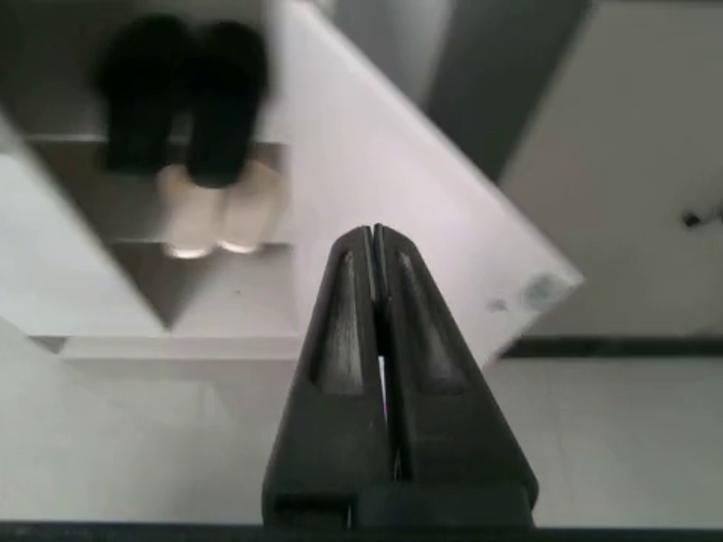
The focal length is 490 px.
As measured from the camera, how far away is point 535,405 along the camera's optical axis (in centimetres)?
109.5

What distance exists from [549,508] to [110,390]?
0.966 meters

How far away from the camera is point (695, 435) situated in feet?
3.514

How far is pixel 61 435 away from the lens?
104.1 centimetres

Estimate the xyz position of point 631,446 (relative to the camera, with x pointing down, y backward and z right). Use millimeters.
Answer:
(371, -1058, 570)

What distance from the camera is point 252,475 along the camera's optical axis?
1.014m

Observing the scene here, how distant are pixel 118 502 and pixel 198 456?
0.579 feet

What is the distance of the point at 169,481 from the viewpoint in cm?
100.3

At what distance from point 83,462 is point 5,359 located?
342 millimetres

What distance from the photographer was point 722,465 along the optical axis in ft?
3.417

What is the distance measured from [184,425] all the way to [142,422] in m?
0.095

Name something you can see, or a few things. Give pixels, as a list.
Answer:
- door [431,196]
- slippers [183,91]

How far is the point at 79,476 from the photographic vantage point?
100.2 centimetres

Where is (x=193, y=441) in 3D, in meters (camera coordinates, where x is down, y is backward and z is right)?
(0.370, -1.046, -0.362)

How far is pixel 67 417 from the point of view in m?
1.061
